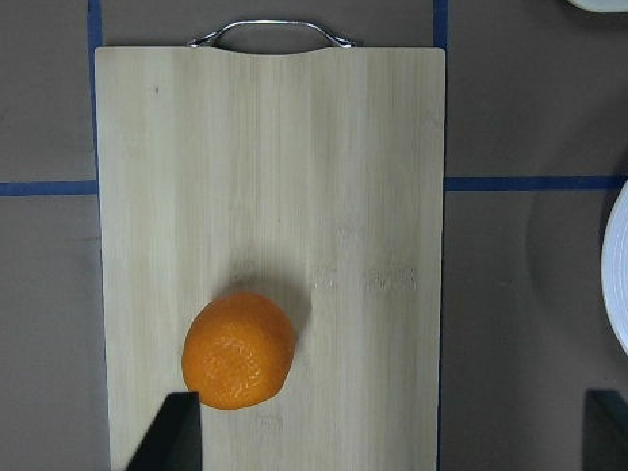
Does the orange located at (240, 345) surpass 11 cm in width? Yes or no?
no
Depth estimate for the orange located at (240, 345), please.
Somewhere near 38.6 cm.
